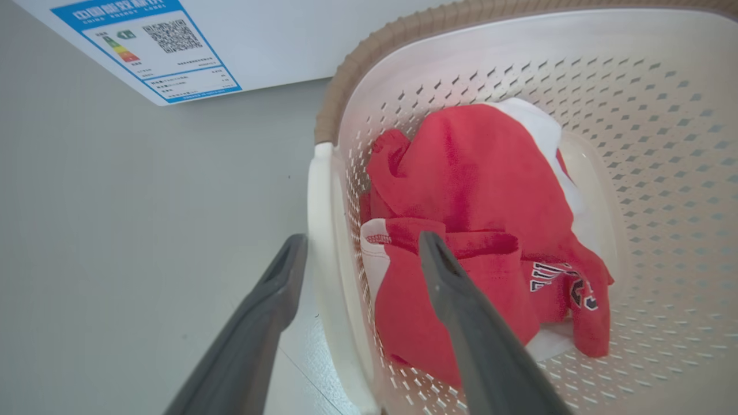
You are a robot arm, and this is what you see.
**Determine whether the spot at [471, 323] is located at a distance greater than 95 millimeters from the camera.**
no

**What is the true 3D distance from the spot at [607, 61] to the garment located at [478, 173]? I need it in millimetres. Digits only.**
119

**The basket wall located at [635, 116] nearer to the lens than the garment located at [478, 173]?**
no

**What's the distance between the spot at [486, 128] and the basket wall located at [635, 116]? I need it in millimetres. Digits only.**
133

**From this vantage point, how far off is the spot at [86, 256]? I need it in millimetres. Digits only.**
256

